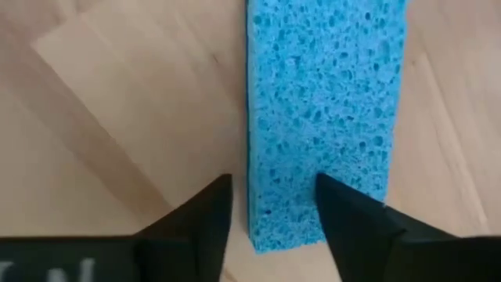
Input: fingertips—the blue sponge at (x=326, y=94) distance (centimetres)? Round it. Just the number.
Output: 4
